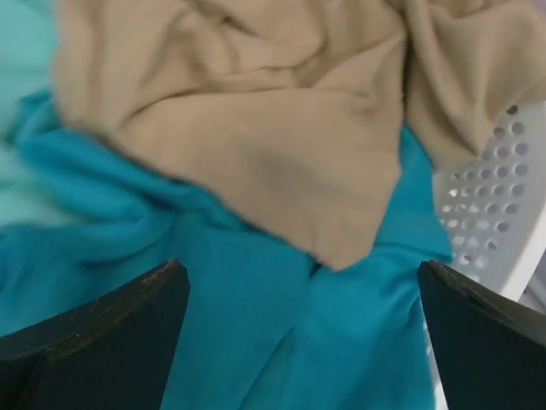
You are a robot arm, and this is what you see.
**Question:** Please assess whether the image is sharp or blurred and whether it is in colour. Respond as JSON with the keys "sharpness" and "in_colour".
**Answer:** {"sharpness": "blurred", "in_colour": true}

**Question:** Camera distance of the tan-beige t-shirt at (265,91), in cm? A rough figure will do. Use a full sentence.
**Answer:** Seen from the camera, the tan-beige t-shirt at (265,91) lies at a depth of 20 centimetres.

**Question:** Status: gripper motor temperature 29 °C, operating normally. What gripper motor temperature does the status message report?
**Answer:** 29 °C

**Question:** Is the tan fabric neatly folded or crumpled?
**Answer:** The tan fabric is crumpled.

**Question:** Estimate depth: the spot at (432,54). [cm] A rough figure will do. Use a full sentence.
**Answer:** In camera coordinates, the spot at (432,54) has a depth of 22 centimetres.

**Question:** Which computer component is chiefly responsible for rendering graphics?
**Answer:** The graphics processing unit (GPU)

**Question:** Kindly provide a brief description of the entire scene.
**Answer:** The photo shows a close view of tan and teal fabric lying in loose folds, with a paler aqua fabric at the left. A white surface perforated with round holes is visible on the right. Two dark gripper fingers extend into the view from the lower corners.

